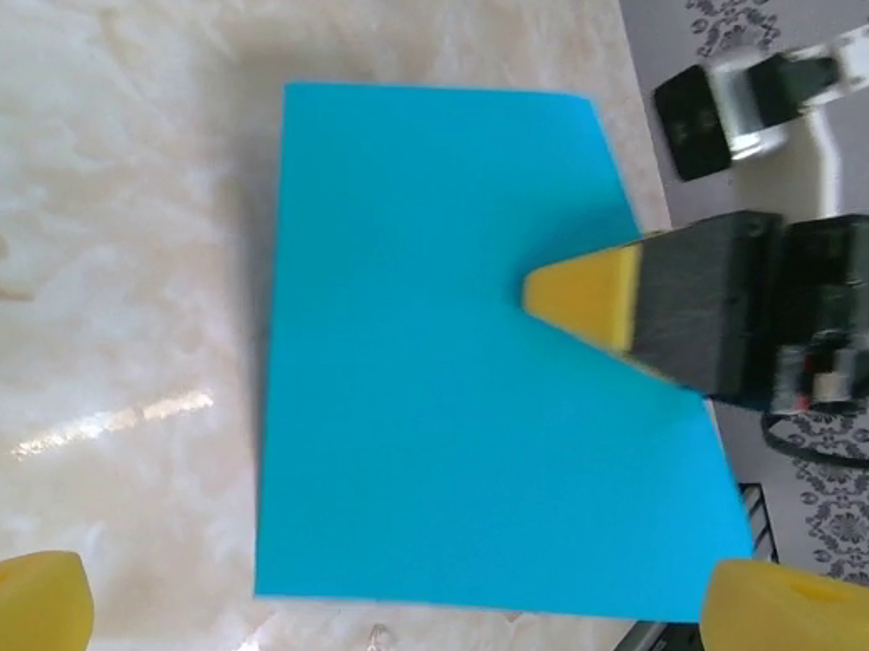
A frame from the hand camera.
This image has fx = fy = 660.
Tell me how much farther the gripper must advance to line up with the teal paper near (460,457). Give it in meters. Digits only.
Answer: 0.119
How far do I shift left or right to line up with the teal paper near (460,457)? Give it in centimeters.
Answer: right: 2.2
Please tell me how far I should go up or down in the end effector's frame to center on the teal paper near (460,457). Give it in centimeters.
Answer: down: 6.3
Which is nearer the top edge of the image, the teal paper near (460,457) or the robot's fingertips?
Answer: the teal paper near (460,457)
